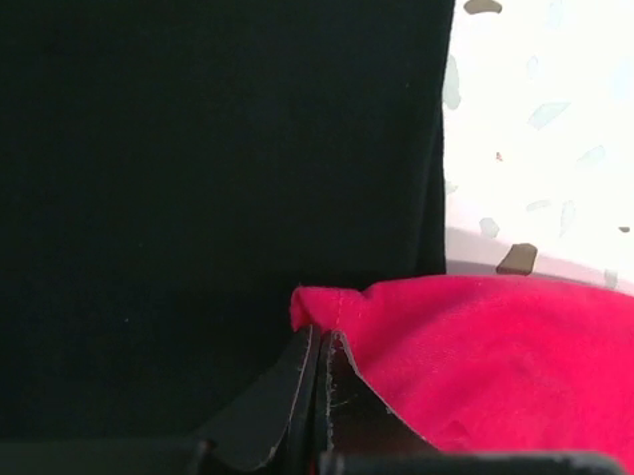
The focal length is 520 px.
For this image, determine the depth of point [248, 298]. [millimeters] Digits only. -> 168
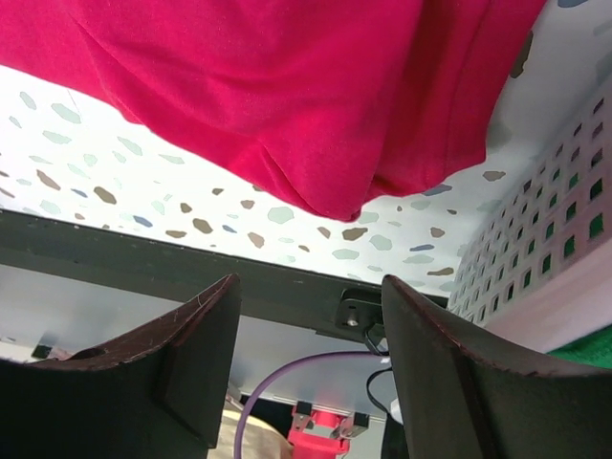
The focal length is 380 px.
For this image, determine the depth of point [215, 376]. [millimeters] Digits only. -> 108
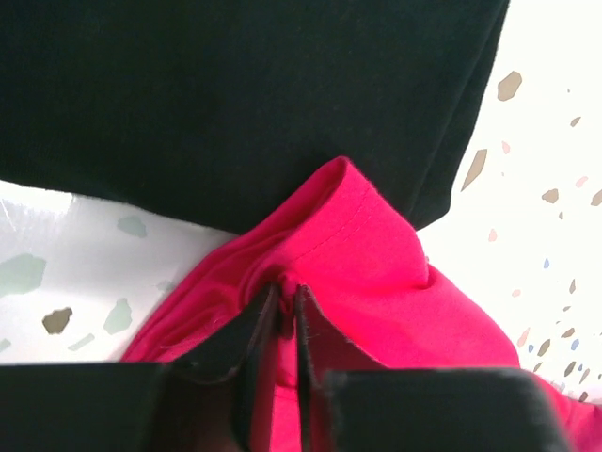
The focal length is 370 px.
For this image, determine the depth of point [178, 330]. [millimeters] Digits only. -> 154
